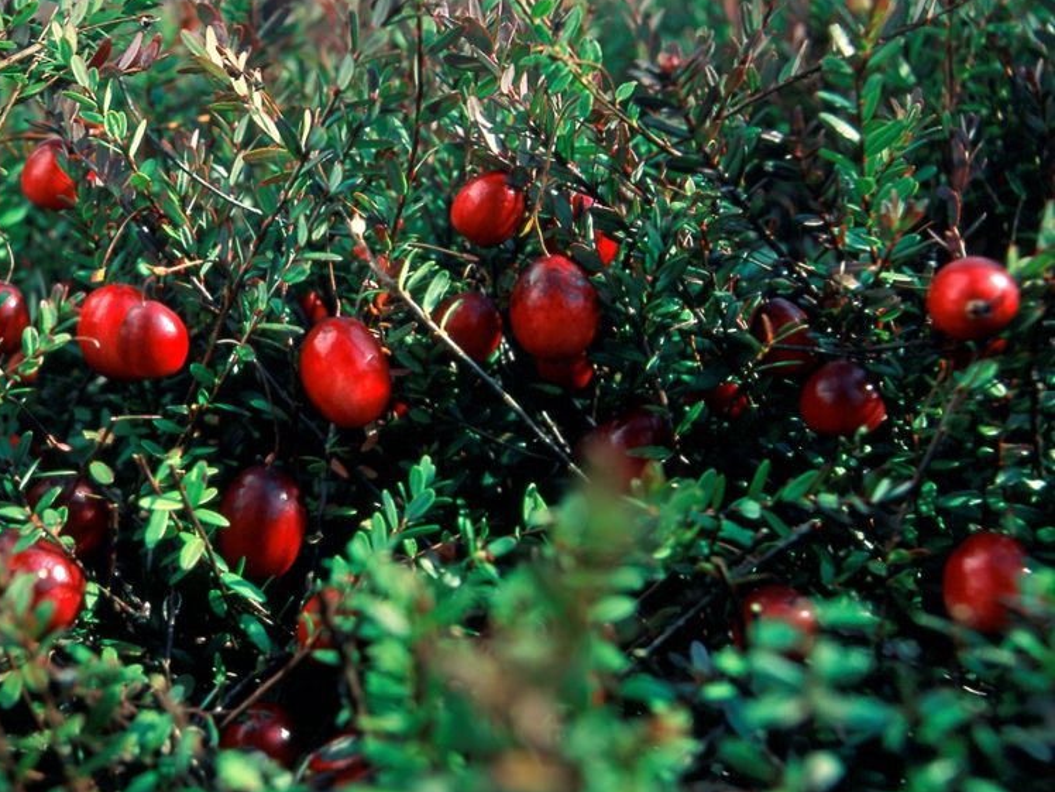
The berry on stem located at (344, 372) has a width of 0.014m.
A grasp on the cranberry located at (263, 523) requires a jaw opening of about 0.014m.
